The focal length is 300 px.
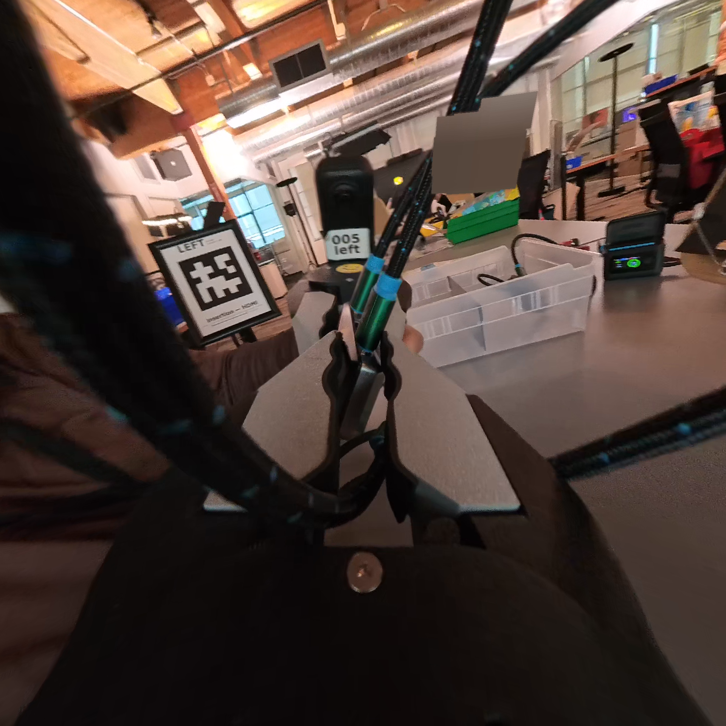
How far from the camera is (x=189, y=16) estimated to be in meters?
3.31

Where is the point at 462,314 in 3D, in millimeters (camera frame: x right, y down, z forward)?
(132, -65, 405)

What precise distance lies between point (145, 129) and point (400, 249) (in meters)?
6.37

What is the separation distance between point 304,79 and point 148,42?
69.92 inches

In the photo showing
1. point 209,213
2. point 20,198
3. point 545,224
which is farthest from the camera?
point 209,213

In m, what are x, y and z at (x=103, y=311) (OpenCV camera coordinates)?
(-0.029, -0.006, 0.034)

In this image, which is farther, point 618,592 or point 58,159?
point 618,592

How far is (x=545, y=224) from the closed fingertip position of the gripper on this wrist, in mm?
1222

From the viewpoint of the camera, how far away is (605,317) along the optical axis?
0.43 meters

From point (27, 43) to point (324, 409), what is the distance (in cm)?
7.7

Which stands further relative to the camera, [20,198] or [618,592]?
[618,592]

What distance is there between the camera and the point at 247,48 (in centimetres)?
370.4

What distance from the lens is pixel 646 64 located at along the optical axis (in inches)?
182.21

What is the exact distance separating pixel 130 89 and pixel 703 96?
5255 millimetres

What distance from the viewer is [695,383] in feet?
0.93

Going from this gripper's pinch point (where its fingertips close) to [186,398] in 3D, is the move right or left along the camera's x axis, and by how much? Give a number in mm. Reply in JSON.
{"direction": "left", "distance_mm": 24}

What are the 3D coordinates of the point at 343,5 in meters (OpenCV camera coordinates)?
(-0.222, -4.069, 3.466)

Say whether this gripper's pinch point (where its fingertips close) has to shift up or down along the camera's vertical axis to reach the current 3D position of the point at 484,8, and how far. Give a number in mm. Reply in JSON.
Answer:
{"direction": "up", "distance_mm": 90}

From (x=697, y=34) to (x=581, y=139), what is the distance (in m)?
2.46

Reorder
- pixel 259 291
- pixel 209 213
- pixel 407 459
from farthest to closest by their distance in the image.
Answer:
pixel 209 213, pixel 259 291, pixel 407 459

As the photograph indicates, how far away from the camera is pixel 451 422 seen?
8.5 centimetres

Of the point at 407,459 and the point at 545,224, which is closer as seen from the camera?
the point at 407,459

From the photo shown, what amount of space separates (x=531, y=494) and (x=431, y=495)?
2.2 centimetres

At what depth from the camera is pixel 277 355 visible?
369 mm

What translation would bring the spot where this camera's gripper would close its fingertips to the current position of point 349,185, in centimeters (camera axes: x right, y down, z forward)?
(-1.0, -12.1, 8.0)

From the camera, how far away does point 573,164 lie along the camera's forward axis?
12.167ft

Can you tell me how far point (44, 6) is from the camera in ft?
8.39
